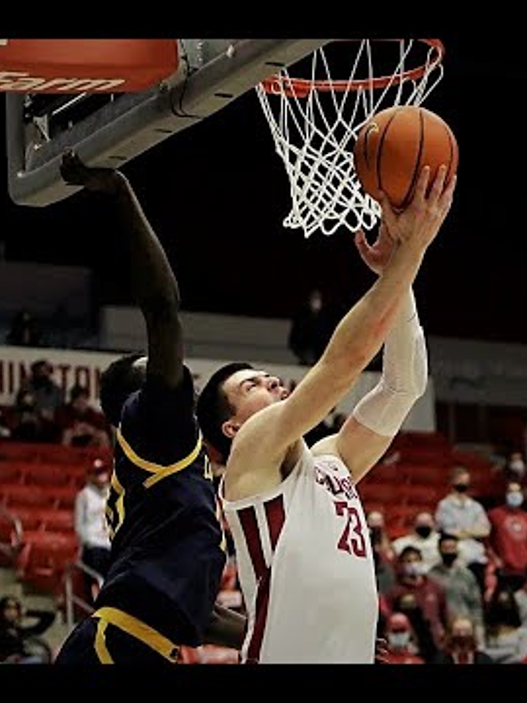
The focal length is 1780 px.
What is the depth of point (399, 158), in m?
4.516
